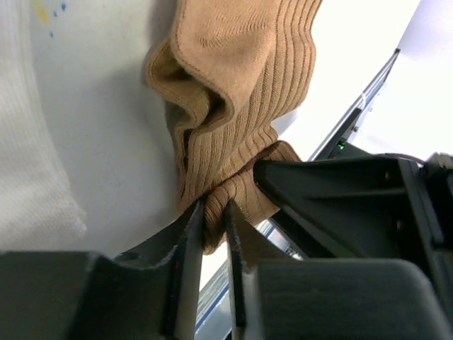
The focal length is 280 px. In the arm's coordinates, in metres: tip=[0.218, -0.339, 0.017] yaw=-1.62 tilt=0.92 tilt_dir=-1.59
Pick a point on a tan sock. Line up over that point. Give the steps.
Tan sock: at (234, 106)
Spot straight below the gripper: (200, 195)
Offset right in the image ~ 0.002 m
Offset up in the image ~ 0.067 m
Image right, in the arm's axes = (cos(yaw), sin(yaw)) = (cos(-1.62), sin(-1.62)) = (-0.049, -0.999)
Image up, in the arm's axes = (-sin(yaw), cos(yaw)) = (0.999, -0.049)
Move = offset right * image right + offset up * image up = 0.002 * (-0.049, -0.999) + 0.067 * (0.999, -0.049) = (0.067, -0.005) m
Goal = tip + move = (0.218, -0.339) + (0.067, -0.005) = (0.285, -0.344) m
Length of the move = sqrt(0.067**2 + (-0.005)**2) = 0.067 m
Lined up already (within 0.02 m)? 0.067 >= 0.02, so no
